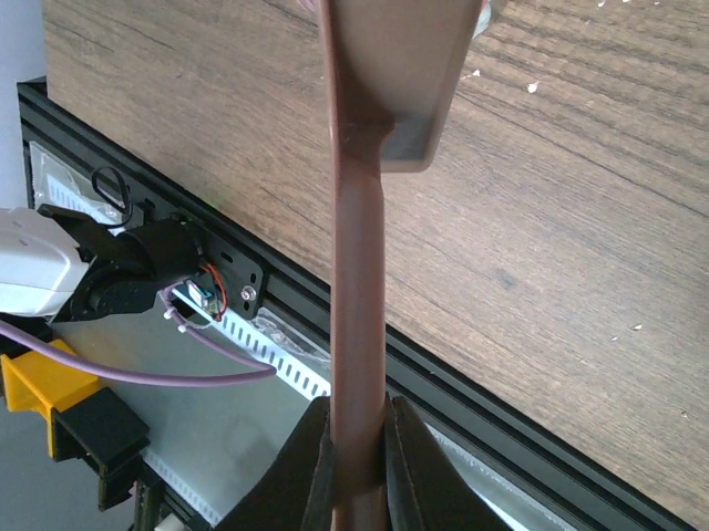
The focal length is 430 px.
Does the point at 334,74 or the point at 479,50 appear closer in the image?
the point at 334,74

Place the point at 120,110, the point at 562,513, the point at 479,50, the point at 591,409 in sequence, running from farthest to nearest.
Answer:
1. the point at 120,110
2. the point at 562,513
3. the point at 591,409
4. the point at 479,50

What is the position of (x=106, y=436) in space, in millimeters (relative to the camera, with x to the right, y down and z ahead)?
(-349, 244, 609)

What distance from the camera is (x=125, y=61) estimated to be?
405mm

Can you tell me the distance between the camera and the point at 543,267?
276 millimetres

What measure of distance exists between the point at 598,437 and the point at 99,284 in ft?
1.239

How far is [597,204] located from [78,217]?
36.8cm

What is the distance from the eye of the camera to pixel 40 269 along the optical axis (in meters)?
0.275

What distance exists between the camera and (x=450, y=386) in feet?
1.153

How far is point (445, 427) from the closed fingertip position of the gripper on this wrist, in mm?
294

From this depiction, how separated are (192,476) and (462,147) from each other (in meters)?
0.608

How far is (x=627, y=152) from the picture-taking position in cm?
23.2

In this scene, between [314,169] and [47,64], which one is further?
[47,64]

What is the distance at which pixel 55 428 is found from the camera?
0.624m

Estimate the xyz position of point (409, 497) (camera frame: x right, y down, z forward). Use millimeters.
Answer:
(8, 31, 57)

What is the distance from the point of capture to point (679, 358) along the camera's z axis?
25.4 cm

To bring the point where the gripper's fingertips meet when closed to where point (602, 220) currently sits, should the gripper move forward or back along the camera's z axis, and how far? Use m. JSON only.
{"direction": "forward", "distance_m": 0.155}

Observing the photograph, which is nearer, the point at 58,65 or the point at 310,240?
the point at 310,240

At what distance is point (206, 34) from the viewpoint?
34.7cm

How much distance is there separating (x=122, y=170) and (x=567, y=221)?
42.5cm

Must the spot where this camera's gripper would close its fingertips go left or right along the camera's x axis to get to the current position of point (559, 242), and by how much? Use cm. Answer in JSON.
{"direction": "right", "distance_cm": 12.7}

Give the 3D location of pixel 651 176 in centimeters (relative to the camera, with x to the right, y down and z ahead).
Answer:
(16.2, -4.8, 23.1)

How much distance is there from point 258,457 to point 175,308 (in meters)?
0.207

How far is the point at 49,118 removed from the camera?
502 mm

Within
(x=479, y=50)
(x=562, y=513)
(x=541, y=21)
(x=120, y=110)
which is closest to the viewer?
(x=541, y=21)

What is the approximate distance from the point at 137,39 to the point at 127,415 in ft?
1.709

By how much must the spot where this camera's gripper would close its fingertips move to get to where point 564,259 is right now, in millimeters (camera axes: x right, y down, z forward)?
(131, -38, 173)
